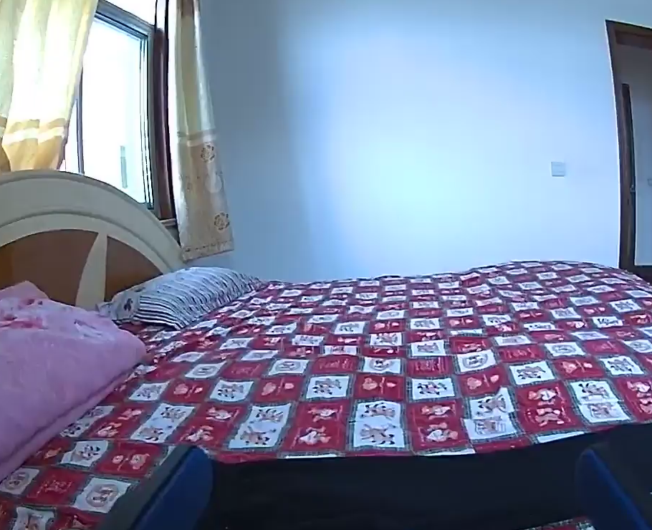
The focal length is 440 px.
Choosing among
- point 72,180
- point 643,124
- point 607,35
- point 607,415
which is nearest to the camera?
point 607,415

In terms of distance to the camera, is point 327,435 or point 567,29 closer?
point 327,435

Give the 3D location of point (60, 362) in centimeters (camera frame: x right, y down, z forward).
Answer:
(-51.3, 16.3, 71.2)

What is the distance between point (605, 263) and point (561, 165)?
0.685 m

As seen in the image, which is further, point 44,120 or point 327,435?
point 44,120

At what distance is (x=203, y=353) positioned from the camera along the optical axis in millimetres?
1043

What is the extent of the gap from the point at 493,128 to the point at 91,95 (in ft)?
6.921

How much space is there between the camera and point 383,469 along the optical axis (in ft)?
1.694

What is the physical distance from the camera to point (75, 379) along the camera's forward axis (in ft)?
2.385

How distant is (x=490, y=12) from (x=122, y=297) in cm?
248.7

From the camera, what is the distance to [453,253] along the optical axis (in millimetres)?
2522

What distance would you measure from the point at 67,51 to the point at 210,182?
0.992 metres

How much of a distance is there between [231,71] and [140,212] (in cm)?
133.8

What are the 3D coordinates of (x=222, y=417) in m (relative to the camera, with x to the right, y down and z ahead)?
(-0.187, 0.259, 0.720)

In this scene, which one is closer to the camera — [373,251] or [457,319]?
[457,319]

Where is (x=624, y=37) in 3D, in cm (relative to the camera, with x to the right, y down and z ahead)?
(189.3, -163.0, 215.4)

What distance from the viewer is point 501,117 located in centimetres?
234.6

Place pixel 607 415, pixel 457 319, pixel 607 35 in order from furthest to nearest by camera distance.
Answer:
pixel 607 35 → pixel 457 319 → pixel 607 415

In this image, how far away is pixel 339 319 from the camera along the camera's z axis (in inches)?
47.91

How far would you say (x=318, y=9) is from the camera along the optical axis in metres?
2.397

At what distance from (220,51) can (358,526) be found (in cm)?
278.8

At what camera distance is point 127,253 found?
156.9 cm

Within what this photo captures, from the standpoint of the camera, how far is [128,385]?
864 mm
